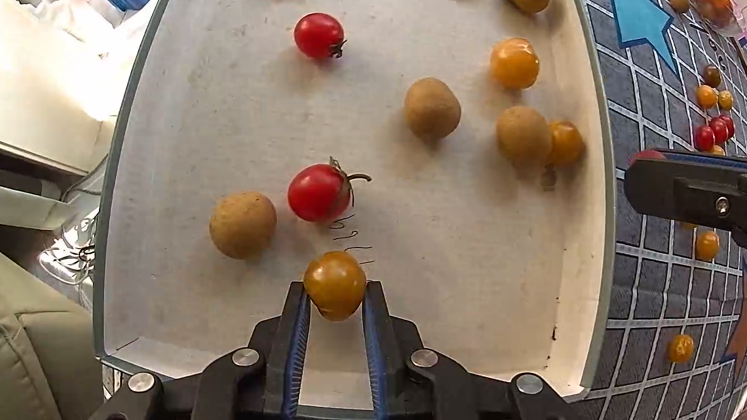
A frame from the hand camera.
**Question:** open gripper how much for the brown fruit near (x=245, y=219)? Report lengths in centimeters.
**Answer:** ~2.4 cm.

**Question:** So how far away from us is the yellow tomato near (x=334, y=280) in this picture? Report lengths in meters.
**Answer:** ~0.111 m.

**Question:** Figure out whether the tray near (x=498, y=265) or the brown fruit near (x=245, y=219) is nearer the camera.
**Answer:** The brown fruit.

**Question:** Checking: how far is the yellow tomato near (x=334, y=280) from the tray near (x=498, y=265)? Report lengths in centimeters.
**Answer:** ~8.2 cm.

